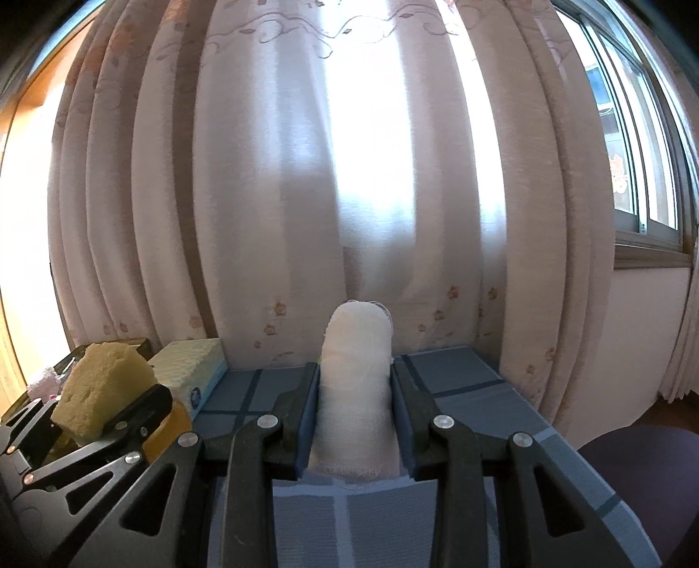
depth from camera for point (528, 261)
Reply in plain English.
The estimated depth of point (528, 261) from the camera is 24.0 cm.
Is the distance from the camera to point (508, 176) greater than the distance to point (408, 213)?
no
Given point (420, 273) and point (358, 132), return the one farther from the camera. Reply in plain English.
Out of point (420, 273) and point (358, 132), the one further from the camera is point (420, 273).
Point (354, 268) and point (532, 262): which of them is farther from the lens? Reply in plain English.
Of point (354, 268) and point (532, 262), the more remote from the camera is point (354, 268).
Tell me how far it is between point (532, 262) and point (358, 132). Reply in plain English.
The segment joining point (532, 262) and point (358, 132) has a length of 25.2 cm.
